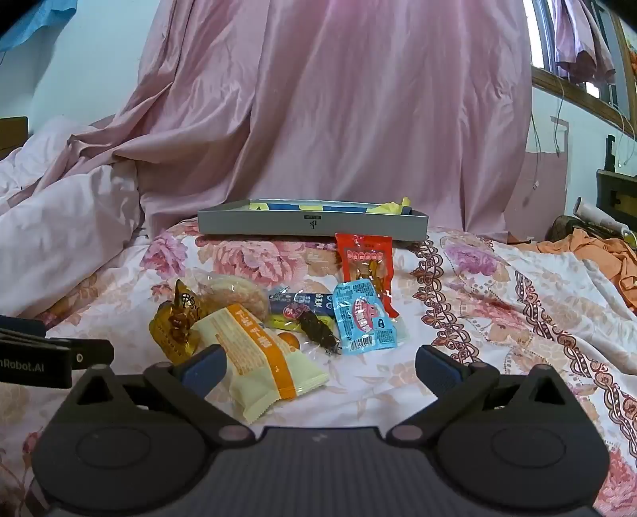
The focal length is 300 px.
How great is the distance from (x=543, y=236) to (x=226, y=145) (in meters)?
1.007

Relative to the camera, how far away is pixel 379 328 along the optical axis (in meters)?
0.326

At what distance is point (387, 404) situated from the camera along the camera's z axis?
0.233m

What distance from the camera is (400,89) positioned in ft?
1.860

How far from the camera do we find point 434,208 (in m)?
0.739

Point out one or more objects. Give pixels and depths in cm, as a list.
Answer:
- dark blue packet [303, 304]: 34.8 cm
- gold wrapper [175, 322]: 28.1 cm
- red packet [368, 263]: 39.5 cm
- pink sheet [339, 119]: 63.2 cm
- round pastry [239, 296]: 29.1 cm
- light blue packet [364, 318]: 33.2 cm

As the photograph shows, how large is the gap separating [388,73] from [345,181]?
0.947ft

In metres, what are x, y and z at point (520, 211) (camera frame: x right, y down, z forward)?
(0.642, -0.210, 0.773)

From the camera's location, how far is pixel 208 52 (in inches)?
21.19

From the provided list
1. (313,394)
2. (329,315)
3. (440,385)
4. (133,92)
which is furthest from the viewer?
(133,92)

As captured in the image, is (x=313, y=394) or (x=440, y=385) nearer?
(x=440, y=385)

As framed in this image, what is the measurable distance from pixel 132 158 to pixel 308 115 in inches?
16.73

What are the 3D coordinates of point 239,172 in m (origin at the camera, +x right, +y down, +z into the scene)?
(-0.174, -0.223, 0.587)

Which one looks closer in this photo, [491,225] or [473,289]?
[473,289]

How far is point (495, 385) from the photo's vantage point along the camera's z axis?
2.90 inches

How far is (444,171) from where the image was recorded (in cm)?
71.1

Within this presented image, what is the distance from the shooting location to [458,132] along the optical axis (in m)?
0.682

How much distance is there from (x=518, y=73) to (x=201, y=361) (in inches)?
35.38
